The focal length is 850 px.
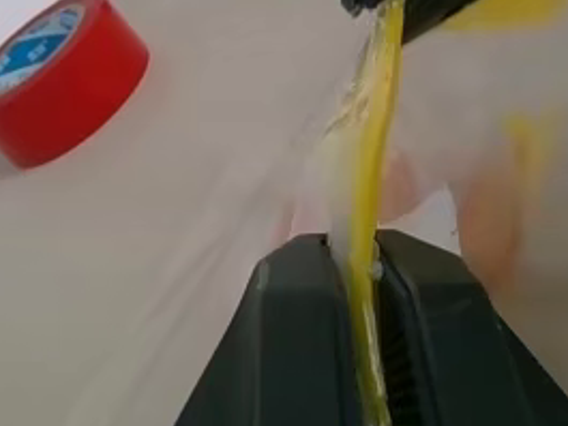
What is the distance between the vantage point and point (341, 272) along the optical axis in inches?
3.40

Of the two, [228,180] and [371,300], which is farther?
[228,180]

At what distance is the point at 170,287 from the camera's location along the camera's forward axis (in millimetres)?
314

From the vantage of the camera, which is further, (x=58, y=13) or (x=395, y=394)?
(x=58, y=13)

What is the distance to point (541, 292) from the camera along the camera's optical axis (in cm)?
22.0

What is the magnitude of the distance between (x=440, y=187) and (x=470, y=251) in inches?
1.27

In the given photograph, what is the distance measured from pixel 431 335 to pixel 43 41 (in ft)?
1.45

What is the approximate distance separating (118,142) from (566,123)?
0.25 m

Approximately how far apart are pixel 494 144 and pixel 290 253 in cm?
19.2

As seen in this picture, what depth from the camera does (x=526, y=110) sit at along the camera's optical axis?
268 millimetres

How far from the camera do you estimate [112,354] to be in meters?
0.31

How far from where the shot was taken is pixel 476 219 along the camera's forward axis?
0.25m

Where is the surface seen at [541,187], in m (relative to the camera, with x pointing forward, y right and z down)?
(0.244, 0.074, -0.008)

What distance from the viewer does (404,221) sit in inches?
10.43

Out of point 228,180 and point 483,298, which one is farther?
point 228,180

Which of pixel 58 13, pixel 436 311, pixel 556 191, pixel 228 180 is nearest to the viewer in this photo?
pixel 436 311

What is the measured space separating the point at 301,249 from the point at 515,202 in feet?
0.55

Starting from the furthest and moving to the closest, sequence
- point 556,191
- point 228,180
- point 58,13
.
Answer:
point 58,13, point 228,180, point 556,191

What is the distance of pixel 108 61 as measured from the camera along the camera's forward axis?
45.4 cm

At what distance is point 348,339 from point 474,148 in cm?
20.7

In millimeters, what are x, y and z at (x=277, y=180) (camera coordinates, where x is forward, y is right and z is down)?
(323, -3, -13)

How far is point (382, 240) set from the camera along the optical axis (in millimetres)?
91

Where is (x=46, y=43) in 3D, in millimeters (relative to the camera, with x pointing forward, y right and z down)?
(470, -134, -96)
